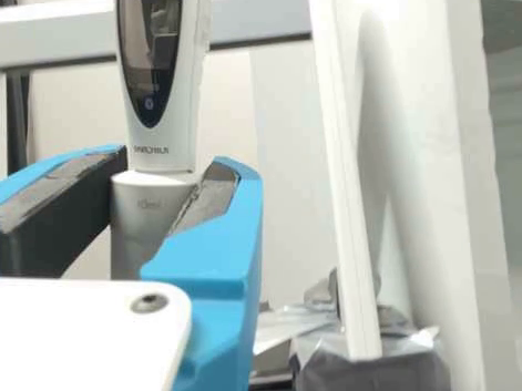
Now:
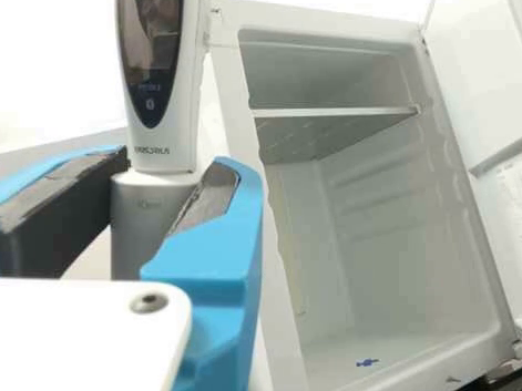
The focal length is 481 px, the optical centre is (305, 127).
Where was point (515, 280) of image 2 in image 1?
out of view
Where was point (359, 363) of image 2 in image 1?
out of view
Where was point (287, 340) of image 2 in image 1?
[499, 284]
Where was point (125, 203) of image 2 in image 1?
moved
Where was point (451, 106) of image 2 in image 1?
out of view
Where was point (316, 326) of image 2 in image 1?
hidden
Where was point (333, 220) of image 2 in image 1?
hidden
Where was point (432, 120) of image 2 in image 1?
out of view
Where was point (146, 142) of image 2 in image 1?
moved
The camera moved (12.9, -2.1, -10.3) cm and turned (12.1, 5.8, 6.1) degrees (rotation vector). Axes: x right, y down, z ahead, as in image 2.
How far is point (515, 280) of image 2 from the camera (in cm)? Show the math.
Same point in image 1: out of view, so can't triangulate
Estimated depth: about 52.2 cm
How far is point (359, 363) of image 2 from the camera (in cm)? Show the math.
Same point in image 1: out of view, so can't triangulate
Estimated depth: about 53.6 cm
